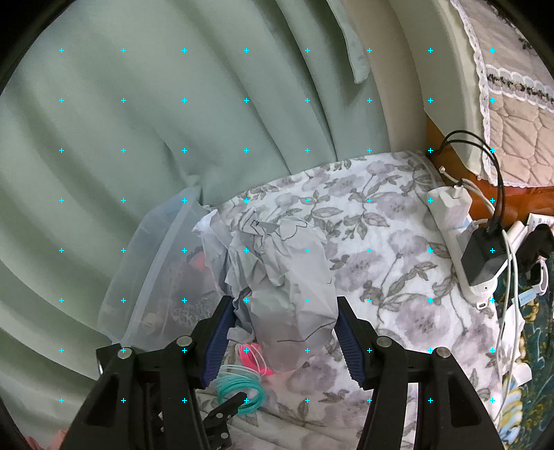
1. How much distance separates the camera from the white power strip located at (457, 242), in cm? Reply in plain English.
Relative to the camera, the white power strip located at (457, 242) sits at a depth of 20.1 centimetres.
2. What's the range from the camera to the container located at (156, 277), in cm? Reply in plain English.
From where the picture was taken, the container located at (156, 277) is about 24.9 centimetres away.
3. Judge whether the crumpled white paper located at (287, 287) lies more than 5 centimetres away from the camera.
Yes
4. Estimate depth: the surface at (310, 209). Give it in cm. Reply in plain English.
From where the picture was taken, the surface at (310, 209) is about 40.2 centimetres away.
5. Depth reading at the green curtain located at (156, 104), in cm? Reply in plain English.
The green curtain located at (156, 104) is at a depth of 31.3 centimetres.
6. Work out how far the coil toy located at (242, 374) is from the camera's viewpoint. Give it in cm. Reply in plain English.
The z-distance from the camera to the coil toy located at (242, 374) is 26.4 centimetres.
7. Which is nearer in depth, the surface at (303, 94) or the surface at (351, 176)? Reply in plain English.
Between the surface at (303, 94) and the surface at (351, 176), the lens is nearest to the surface at (303, 94).
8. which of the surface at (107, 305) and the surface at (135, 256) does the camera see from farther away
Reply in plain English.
Comparing the surface at (135, 256) and the surface at (107, 305), the more distant object is the surface at (135, 256).
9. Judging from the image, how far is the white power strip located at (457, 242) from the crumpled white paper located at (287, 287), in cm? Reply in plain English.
As the crow flies, the white power strip located at (457, 242) to the crumpled white paper located at (287, 287) is 25.0 centimetres.
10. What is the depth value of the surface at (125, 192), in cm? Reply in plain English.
The surface at (125, 192) lies at roughly 44.1 centimetres from the camera.
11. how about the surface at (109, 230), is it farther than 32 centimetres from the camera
Yes
